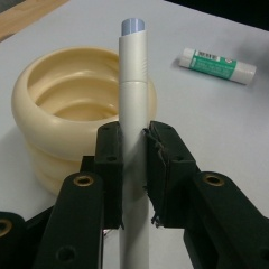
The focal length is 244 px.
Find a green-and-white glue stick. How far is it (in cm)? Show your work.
Position in the image: (217, 65)
Opposite edges: (179, 55), (254, 76)
Size in pixels = √((254 - 179)² + (76 - 55)²) = 78 px
Real size ≈ 9.9 cm
Distance from the camera = focal length · real size / size in pixels = 244 · 9.9 / 78 = 31.0 cm
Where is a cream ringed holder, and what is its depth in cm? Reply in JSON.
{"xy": [64, 105], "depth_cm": 23.4}
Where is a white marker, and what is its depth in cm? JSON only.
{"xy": [132, 84], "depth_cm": 9.2}
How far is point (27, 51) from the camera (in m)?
0.35
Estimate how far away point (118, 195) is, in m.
0.08
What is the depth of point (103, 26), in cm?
40.3
